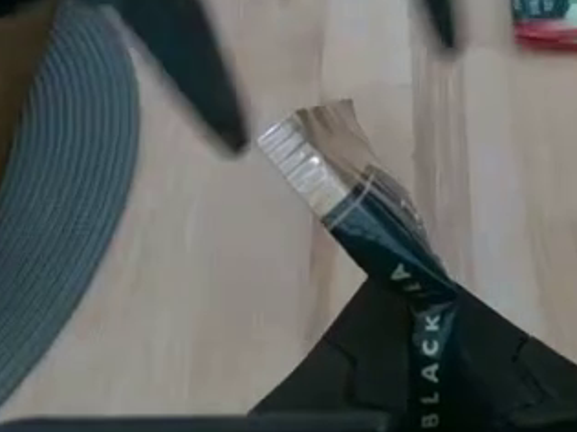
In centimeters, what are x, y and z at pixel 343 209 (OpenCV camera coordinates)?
(0.8, -0.1, 8.1)

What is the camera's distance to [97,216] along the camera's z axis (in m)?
0.297

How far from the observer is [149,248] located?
283 mm

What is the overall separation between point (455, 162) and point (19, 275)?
8.28 inches

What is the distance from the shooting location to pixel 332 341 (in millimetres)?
75

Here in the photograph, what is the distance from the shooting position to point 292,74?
0.313 m

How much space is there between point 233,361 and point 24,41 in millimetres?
227

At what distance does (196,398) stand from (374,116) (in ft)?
0.496

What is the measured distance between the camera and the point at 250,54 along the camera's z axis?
327 mm

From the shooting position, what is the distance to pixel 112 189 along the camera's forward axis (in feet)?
0.993

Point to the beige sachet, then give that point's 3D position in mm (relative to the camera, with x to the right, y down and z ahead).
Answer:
(367,216), at (11, 0, 81)

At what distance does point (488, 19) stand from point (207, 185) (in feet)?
0.557

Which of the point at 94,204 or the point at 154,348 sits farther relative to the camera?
the point at 94,204

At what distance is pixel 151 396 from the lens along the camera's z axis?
25.0cm

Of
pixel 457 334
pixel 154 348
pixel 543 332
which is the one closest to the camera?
pixel 457 334

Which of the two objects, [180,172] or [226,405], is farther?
[180,172]

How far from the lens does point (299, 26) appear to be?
1.077 ft

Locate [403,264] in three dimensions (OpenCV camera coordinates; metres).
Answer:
(0.016, 0.007, 0.082)
